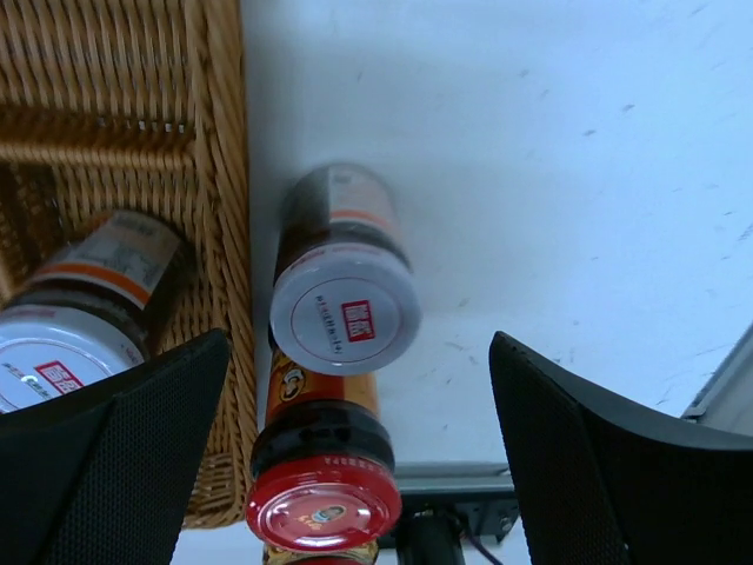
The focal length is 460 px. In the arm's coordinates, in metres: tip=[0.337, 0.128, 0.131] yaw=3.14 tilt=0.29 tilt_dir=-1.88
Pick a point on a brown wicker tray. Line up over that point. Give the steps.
Brown wicker tray: at (124, 108)
Where the gripper would land: (353, 288)
Offset right in the image ≈ -0.101 m
Offset up in the image ≈ 0.047 m
Image right, in the arm's axes = (cos(yaw), sin(yaw)) = (cos(3.14), sin(3.14)) = (-1.000, 0.002)
Image up, in the arm's axes = (-sin(yaw), cos(yaw)) = (-0.002, -1.000)
Move = offset right × image right + offset up × image up = -0.101 × (-1.000, 0.002) + 0.047 × (-0.002, -1.000) = (0.101, -0.047) m
New position = tip + move = (0.337, 0.128) + (0.101, -0.047) = (0.438, 0.081) m
Distance to move = √(0.101² + (-0.047)²) = 0.111 m
Lined up to begin with (within 0.02 m)? 0.111 ≥ 0.02, so no
